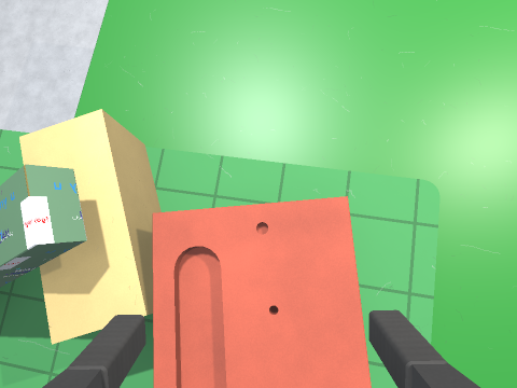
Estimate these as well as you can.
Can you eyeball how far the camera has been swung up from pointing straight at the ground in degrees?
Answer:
13
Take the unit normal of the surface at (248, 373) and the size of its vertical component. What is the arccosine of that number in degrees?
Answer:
0
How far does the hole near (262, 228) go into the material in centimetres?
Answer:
0.4
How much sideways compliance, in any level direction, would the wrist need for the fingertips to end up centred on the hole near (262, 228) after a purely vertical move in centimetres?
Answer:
4.0
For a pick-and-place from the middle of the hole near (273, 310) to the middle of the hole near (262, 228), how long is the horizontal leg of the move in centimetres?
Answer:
4.5
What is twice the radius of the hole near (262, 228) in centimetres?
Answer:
0.7
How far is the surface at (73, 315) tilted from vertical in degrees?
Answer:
90
